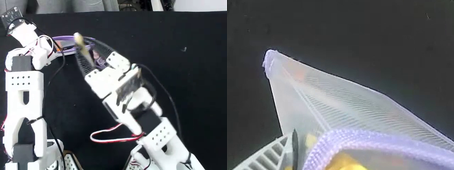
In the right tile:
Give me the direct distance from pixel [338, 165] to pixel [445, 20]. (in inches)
Approx. 12.8 in

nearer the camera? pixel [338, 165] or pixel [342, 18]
Pixel [338, 165]

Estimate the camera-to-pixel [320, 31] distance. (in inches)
Approx. 12.9 in

